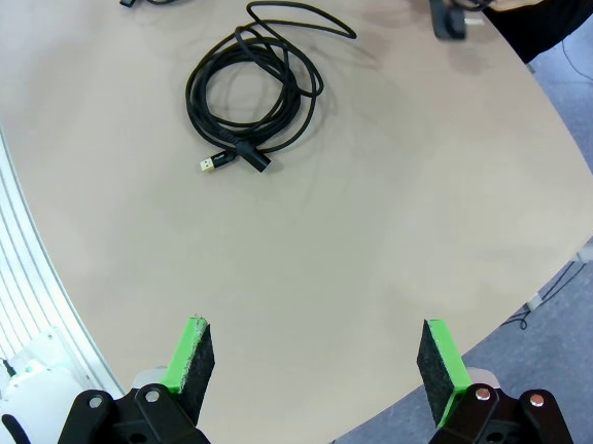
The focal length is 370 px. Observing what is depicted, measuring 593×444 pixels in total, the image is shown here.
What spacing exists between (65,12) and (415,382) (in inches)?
25.30

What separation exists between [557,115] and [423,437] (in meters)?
1.28

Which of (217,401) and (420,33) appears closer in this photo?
(217,401)

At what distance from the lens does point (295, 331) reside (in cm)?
35.5

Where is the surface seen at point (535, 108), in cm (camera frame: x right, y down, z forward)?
(28.2, -13.8, 36.5)

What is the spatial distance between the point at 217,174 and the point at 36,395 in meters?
0.42

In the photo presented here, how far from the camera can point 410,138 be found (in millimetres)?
367

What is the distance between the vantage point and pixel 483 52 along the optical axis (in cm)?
37.2

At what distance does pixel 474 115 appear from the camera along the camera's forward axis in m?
0.37

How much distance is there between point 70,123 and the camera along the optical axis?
14.86 inches

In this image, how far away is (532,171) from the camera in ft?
1.18

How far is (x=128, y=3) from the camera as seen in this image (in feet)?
1.23

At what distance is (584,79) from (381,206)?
167.1 centimetres

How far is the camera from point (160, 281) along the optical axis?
0.36 meters

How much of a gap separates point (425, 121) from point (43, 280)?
60.4 centimetres

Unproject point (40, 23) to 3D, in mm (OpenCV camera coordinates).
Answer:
(-369, -292, 393)

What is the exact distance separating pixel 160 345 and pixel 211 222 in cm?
14.0

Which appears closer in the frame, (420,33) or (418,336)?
(418,336)

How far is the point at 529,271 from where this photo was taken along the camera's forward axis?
13.91 inches

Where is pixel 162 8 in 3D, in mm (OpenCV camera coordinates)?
(-164, -262, 386)
